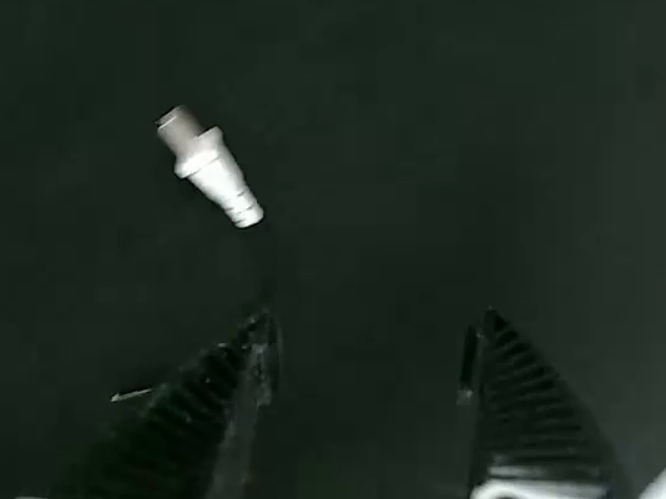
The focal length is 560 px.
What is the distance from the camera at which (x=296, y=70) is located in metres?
0.24

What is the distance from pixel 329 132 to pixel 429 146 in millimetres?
53

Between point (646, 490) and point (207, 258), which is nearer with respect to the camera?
point (207, 258)

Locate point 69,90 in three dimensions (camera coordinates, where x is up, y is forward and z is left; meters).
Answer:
(0.058, 0.208, 0.097)

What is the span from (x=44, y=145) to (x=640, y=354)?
38.2 cm

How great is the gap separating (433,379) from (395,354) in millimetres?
34

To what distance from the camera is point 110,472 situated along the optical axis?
0.277 feet

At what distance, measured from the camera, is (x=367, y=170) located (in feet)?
0.87

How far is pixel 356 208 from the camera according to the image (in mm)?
269

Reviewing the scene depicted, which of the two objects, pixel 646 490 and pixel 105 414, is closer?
pixel 105 414

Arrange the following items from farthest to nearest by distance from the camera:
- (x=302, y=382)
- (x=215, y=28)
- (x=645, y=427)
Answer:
1. (x=645, y=427)
2. (x=302, y=382)
3. (x=215, y=28)

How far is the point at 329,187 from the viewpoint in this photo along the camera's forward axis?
0.853ft

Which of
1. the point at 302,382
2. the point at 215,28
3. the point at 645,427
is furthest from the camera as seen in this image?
the point at 645,427

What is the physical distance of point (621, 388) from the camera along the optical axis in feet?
1.30

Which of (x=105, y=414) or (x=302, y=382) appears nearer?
(x=105, y=414)

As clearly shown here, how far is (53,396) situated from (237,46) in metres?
0.16

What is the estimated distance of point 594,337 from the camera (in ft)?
1.21

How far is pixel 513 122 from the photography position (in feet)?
0.95

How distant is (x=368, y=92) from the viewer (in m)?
0.25

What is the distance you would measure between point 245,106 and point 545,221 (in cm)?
18.1

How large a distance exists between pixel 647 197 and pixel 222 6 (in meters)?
0.27

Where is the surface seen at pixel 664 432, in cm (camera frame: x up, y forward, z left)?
(-13.9, 43.4, -25.2)

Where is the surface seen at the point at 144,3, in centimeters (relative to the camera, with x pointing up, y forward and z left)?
(9.0, 20.9, 6.9)
